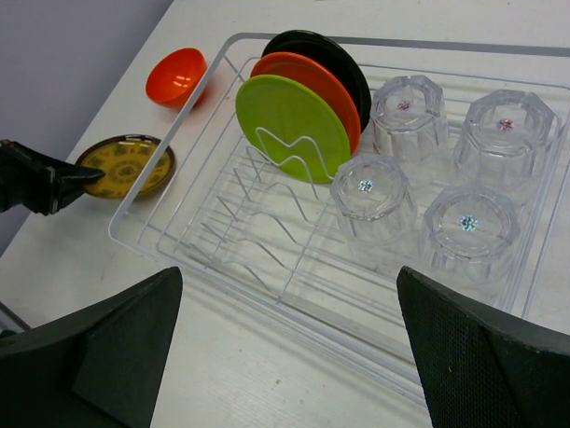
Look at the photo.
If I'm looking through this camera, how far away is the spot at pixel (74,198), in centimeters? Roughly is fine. 54 cm, roughly.
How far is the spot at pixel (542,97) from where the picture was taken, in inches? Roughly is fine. Around 16 in.
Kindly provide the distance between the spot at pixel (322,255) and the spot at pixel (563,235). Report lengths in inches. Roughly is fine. That's roughly 9 in.
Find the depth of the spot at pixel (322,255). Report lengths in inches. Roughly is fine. Maybe 17 in.
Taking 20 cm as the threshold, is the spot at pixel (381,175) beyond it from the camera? yes
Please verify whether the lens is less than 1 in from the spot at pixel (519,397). no
